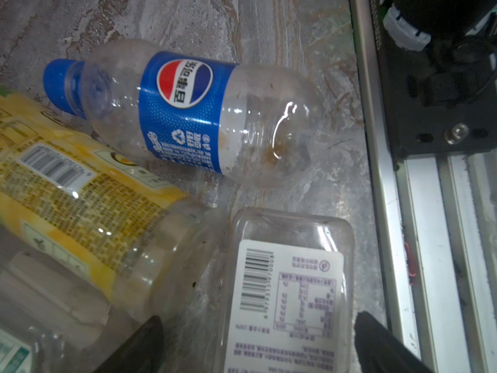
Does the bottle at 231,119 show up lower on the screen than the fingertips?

no

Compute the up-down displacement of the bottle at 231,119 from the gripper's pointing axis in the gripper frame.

2.9in up

